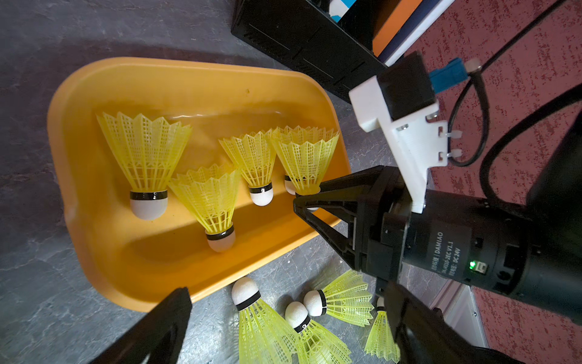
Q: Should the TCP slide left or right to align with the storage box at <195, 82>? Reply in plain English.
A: To center on the storage box at <195, 82>, the arm must translate left.
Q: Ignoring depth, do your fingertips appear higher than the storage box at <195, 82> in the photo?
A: No.
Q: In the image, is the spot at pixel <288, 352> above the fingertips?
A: No.
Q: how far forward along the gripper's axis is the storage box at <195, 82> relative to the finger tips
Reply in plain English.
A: Looking down the gripper's axis, the fingertips are behind the storage box at <195, 82> by 134 millimetres.
